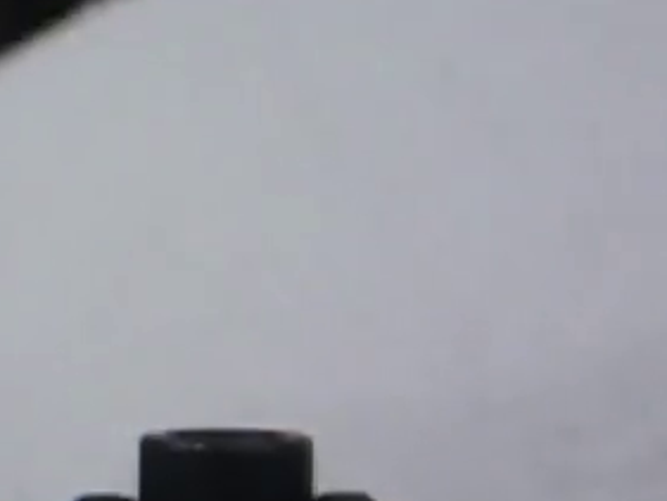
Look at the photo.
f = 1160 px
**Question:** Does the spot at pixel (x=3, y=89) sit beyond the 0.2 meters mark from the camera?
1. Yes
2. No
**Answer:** 1. Yes

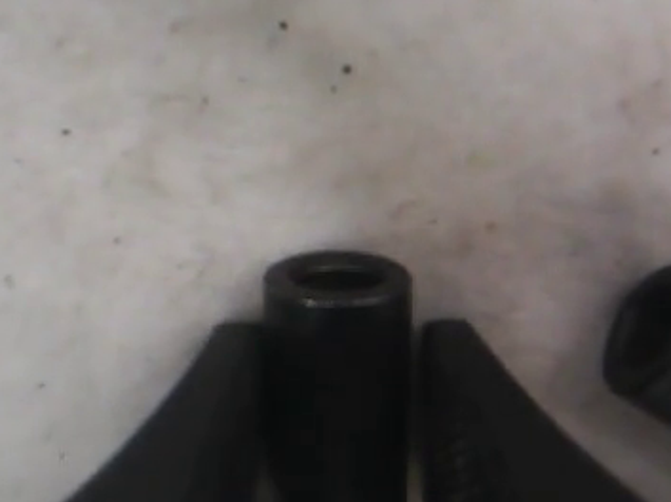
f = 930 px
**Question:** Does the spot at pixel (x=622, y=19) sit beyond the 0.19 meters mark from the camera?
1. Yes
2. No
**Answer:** 2. No

